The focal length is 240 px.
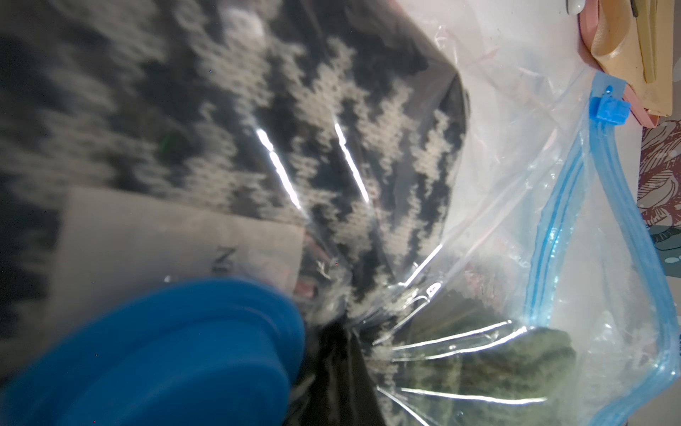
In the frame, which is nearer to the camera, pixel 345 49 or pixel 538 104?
pixel 345 49

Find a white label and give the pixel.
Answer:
(166,239)

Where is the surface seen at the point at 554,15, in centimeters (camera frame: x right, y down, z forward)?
(19.0, -15.9, 21.0)

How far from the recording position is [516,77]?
0.583ft

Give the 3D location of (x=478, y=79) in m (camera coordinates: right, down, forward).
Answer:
(0.089, -0.077, 0.152)

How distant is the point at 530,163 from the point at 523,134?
2.4cm

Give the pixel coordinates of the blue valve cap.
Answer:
(166, 349)

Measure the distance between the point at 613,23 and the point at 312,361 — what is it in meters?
0.38

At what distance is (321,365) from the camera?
0.255 feet

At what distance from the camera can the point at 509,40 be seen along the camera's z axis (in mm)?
171

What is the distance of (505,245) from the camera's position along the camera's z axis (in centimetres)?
17.6

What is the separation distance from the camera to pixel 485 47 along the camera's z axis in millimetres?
156

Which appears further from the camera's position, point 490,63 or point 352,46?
point 490,63

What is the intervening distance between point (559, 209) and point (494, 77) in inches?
5.59

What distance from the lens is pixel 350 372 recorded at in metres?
0.07

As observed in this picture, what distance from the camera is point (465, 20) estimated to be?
0.470 feet

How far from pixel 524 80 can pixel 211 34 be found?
0.22 meters

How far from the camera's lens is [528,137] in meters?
0.19

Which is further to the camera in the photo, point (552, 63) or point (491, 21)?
point (552, 63)
